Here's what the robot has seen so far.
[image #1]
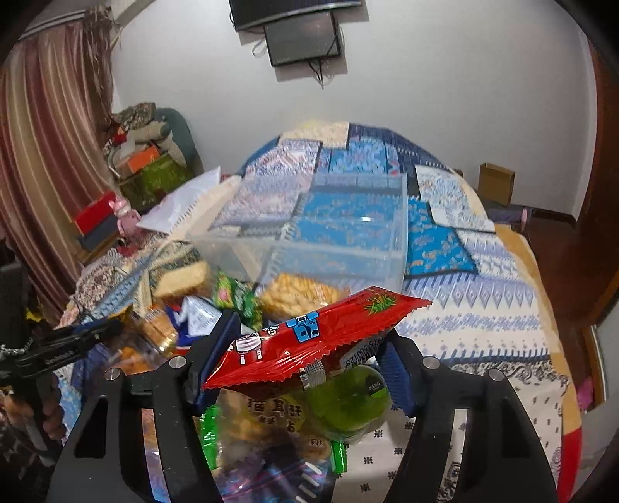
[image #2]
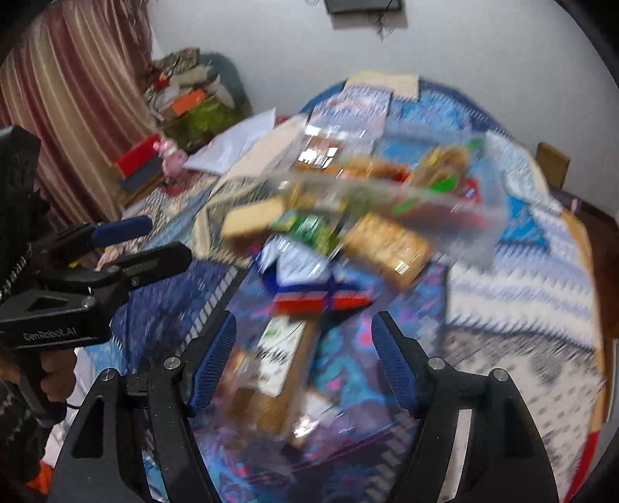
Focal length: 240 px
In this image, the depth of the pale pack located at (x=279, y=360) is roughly 0.130 metres.
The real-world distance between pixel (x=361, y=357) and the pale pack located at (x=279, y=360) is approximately 0.069 metres.
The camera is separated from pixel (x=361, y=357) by 0.165 metres.
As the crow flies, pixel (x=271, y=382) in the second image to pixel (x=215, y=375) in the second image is 0.044 metres.
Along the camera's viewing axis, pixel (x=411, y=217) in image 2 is 0.200 metres out.
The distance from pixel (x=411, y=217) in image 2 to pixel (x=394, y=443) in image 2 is 0.186 metres.
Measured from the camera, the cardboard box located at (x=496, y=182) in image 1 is 0.876 metres away.
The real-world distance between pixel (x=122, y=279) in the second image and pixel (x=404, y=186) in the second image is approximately 0.207 metres.
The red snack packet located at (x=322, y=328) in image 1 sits 0.087 metres from the camera.
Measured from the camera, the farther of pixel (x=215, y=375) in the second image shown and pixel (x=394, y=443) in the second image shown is pixel (x=394, y=443) in the second image shown.
